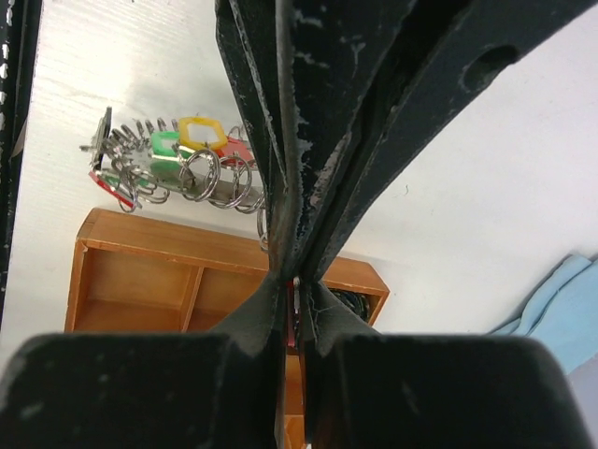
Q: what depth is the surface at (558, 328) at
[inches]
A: 18.3 inches
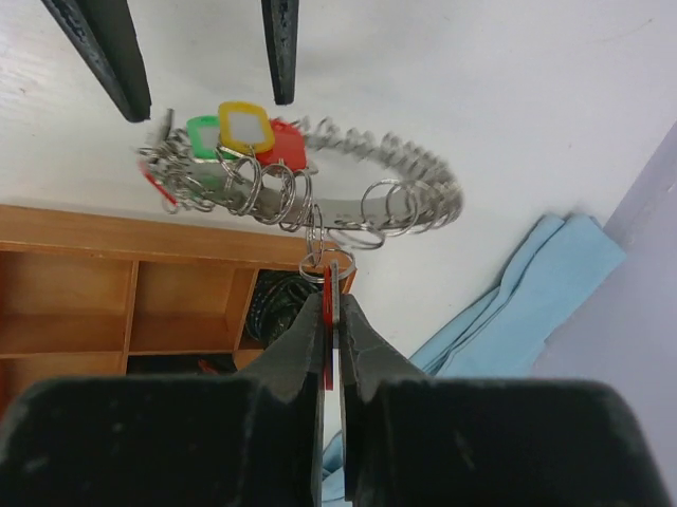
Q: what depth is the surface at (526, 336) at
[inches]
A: 21.3 inches
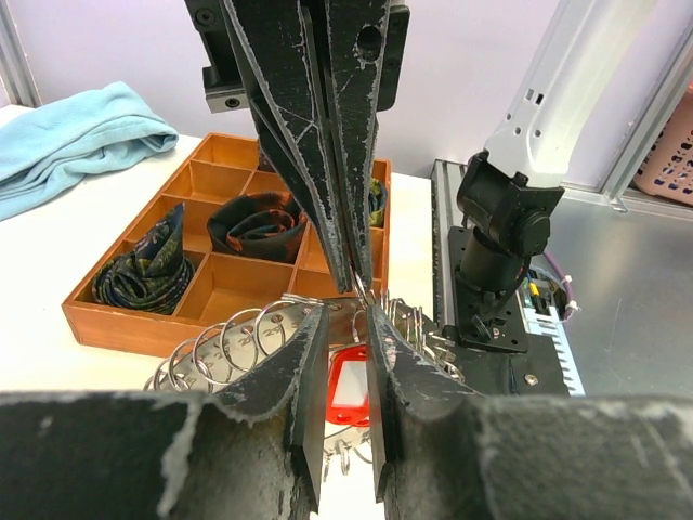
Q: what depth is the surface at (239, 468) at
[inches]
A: 1.8 inches
